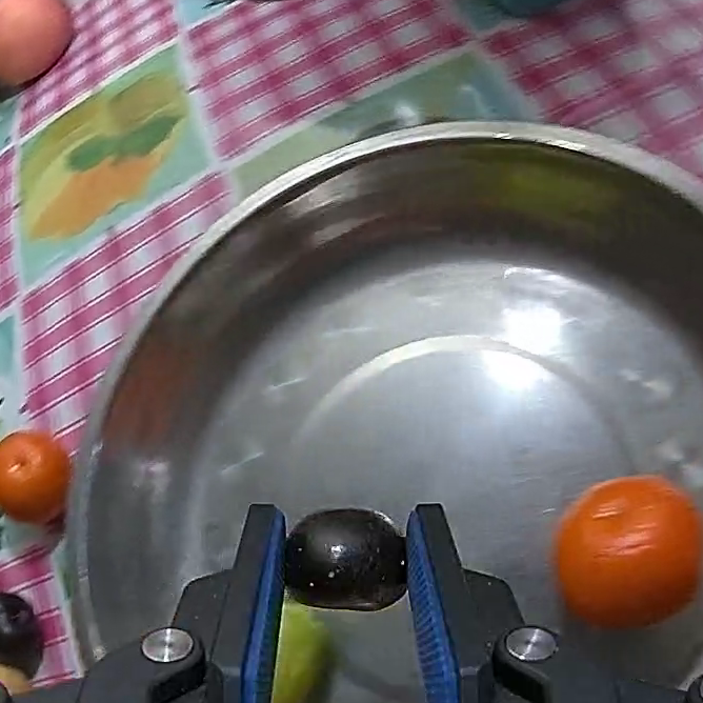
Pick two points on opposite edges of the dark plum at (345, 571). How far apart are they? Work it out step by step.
True span ≈ 2.0 cm
Edges: (345, 508), (345, 610)
Span in pixels = 610 - 508 = 102 px
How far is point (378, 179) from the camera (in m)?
0.205
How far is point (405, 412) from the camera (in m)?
0.202
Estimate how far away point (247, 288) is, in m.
0.219
